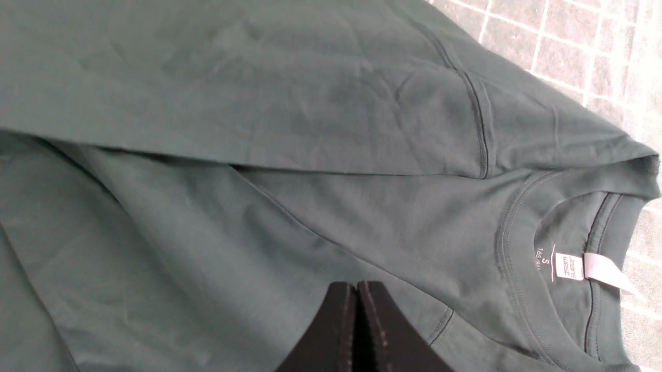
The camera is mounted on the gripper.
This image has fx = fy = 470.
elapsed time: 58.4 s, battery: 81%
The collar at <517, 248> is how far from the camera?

345 mm

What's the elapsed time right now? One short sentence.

The elapsed time is 58.4 s.

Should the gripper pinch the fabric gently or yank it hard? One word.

Gently

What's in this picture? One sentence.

A dark grey-green garment with a pink tag at its neckline lies loosely folded on a light surface with a grid pattern, with dark gripper tips at the bottom edge.

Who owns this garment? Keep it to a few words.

Can't tell from the photo.

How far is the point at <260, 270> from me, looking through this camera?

316 mm

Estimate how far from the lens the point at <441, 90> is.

369 mm

